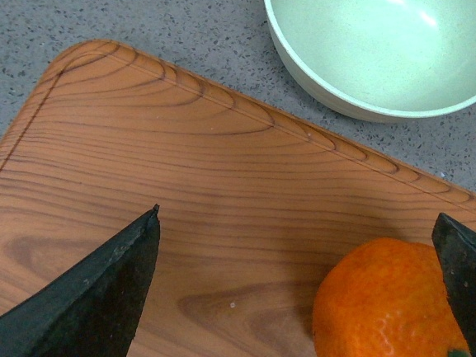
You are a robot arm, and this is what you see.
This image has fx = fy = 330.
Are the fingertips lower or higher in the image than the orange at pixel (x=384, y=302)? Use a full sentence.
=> In the image, the fingertips appear higher than the orange at pixel (x=384, y=302).
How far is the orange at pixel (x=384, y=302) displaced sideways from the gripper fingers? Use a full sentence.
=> The TCP must translate sideways to align with the orange at pixel (x=384, y=302), by 3.3 centimetres to the right.
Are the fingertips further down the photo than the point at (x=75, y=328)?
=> No.
